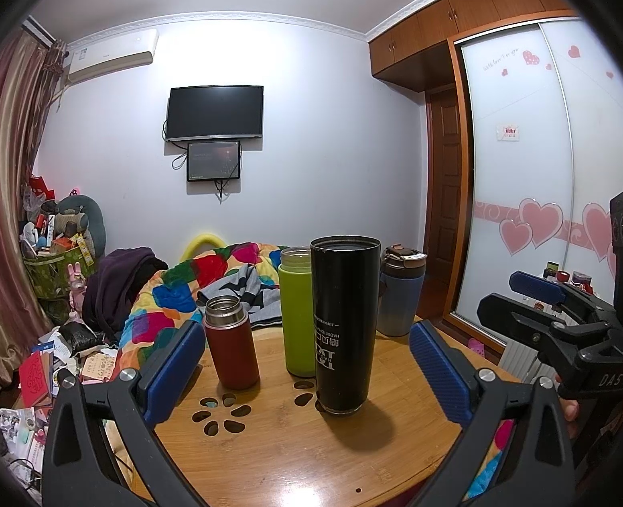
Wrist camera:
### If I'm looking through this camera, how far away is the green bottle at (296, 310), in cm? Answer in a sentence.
The depth of the green bottle at (296, 310) is 29.9 cm.

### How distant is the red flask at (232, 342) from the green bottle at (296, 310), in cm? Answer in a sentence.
Between the green bottle at (296, 310) and the red flask at (232, 342), the distance is 8.9 cm.

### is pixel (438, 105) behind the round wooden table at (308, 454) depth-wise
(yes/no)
yes

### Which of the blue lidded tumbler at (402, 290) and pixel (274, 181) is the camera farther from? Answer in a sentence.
Comparing pixel (274, 181) and the blue lidded tumbler at (402, 290), the more distant object is pixel (274, 181).

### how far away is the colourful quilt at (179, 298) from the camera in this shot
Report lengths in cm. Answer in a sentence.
The camera sees the colourful quilt at (179, 298) at a depth of 76.3 cm.

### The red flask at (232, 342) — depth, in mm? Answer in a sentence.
The estimated depth of the red flask at (232, 342) from the camera is 271 mm.

